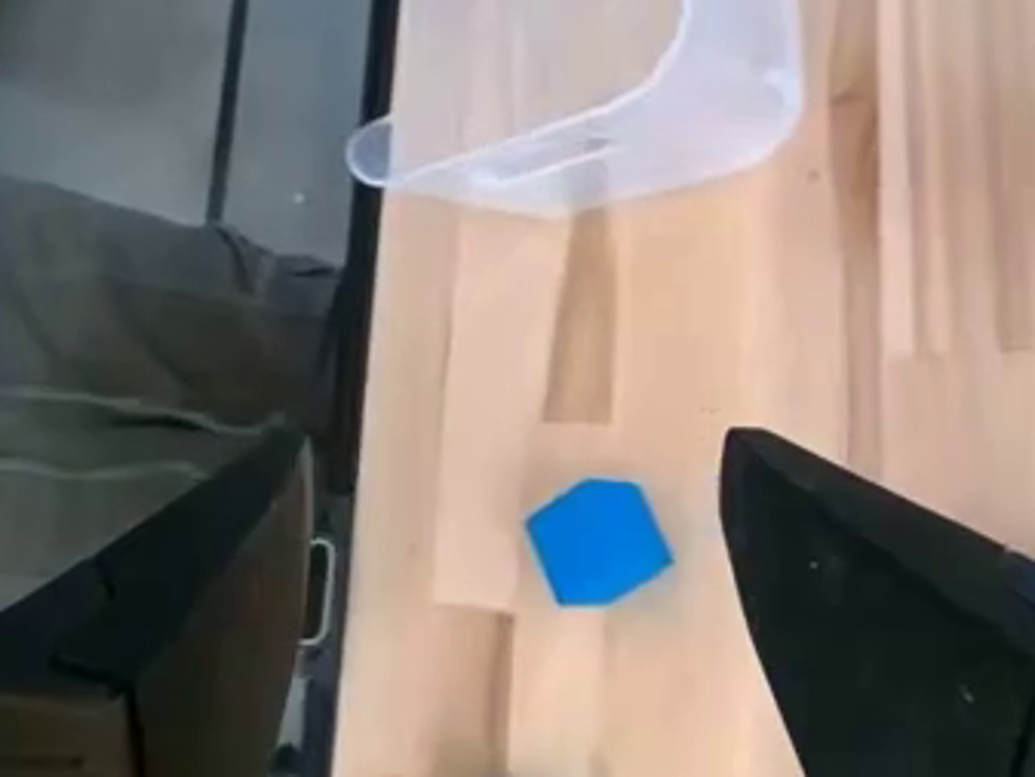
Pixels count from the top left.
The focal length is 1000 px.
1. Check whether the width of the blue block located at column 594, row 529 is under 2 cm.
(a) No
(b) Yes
(a)
